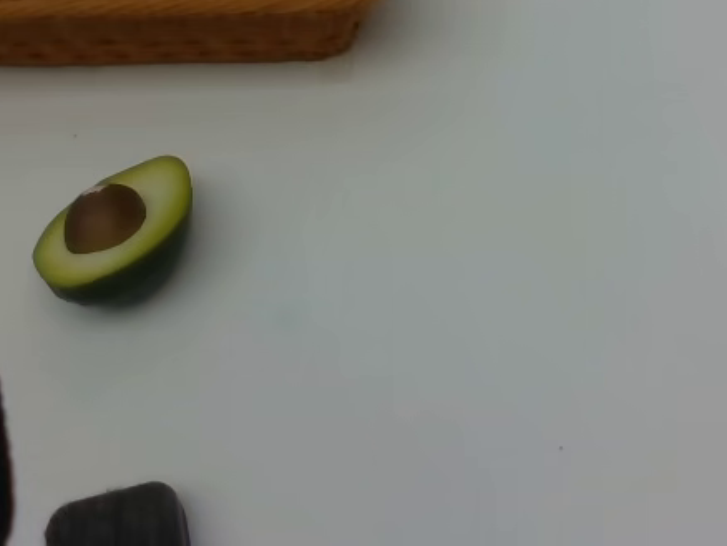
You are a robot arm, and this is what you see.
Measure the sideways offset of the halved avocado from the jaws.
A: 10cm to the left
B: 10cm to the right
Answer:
A
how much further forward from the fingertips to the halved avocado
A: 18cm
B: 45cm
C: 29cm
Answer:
C
